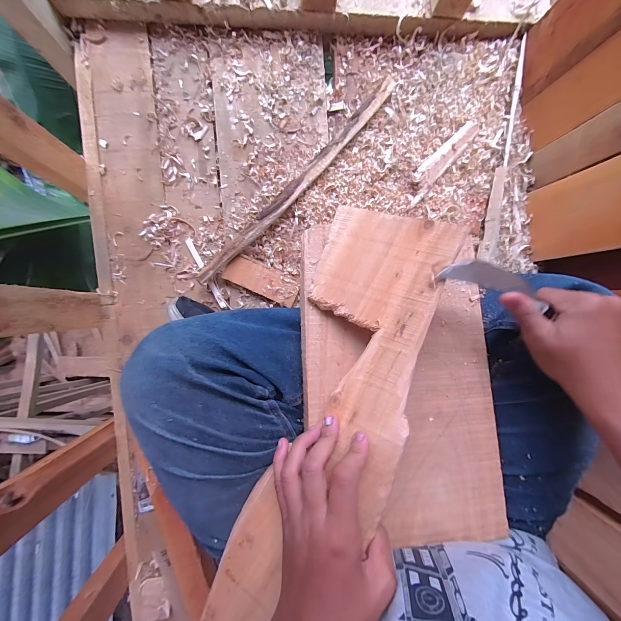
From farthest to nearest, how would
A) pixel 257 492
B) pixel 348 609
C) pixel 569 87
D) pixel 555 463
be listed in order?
pixel 569 87, pixel 555 463, pixel 257 492, pixel 348 609

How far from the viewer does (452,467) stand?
0.963ft

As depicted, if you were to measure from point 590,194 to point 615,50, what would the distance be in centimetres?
17.2

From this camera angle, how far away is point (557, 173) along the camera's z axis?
0.442 meters

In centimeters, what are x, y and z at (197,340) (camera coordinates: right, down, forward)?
(-10.3, 2.7, 26.2)

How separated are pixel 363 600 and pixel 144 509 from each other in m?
0.393

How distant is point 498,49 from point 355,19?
9.78 inches

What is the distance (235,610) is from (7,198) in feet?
3.093

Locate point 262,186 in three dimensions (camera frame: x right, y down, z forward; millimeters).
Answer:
(-76, -197, 458)

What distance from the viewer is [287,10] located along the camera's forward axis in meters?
0.417

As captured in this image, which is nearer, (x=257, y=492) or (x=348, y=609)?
(x=348, y=609)

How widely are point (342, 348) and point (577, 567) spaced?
1.864ft

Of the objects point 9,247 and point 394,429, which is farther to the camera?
point 9,247

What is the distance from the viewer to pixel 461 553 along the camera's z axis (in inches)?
10.03

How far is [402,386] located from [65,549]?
1.675 meters

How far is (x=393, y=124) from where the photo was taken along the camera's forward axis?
0.475 meters

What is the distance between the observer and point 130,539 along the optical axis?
1.501 ft

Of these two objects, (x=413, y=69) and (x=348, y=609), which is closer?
(x=348, y=609)

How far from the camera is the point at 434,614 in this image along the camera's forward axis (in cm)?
19.4

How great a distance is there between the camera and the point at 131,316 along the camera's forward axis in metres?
0.445

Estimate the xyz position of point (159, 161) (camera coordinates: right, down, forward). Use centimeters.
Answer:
(-22.8, -22.6, 43.8)

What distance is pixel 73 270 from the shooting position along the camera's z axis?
85.0 centimetres

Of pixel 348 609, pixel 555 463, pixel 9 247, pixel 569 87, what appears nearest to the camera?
pixel 348 609
